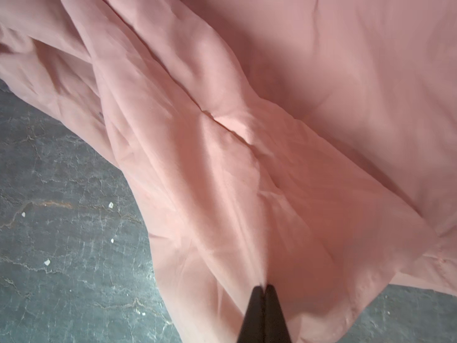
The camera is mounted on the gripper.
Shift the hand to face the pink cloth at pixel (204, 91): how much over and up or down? 39 mm left, 73 mm up
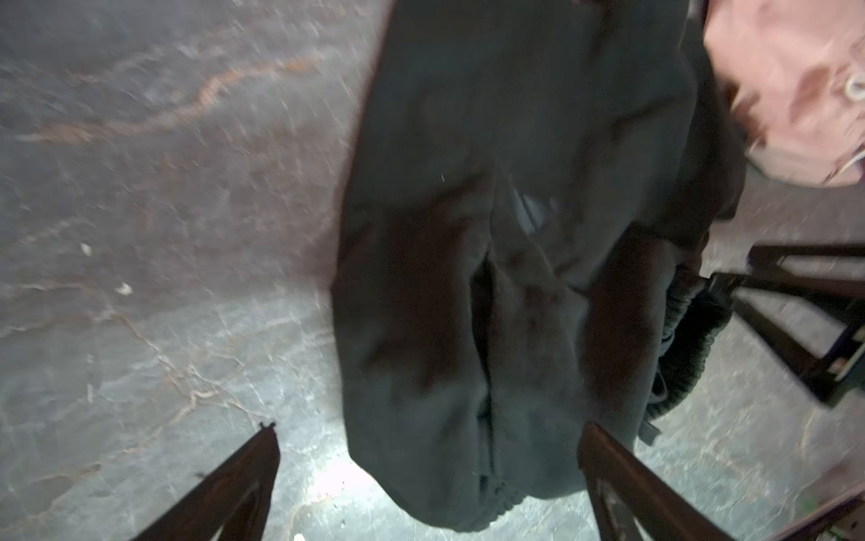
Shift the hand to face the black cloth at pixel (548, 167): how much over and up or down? 99 mm right, 45 mm up
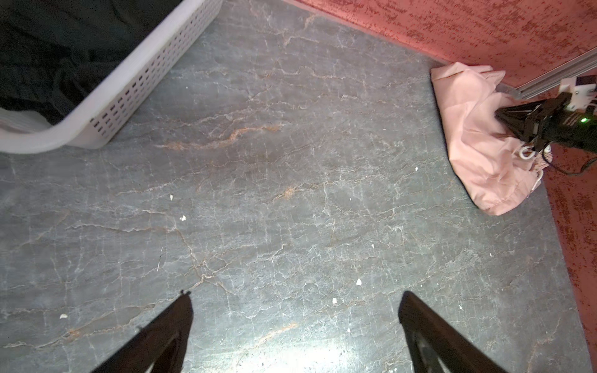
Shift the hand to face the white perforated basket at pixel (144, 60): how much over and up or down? 134 mm left, 97 mm up
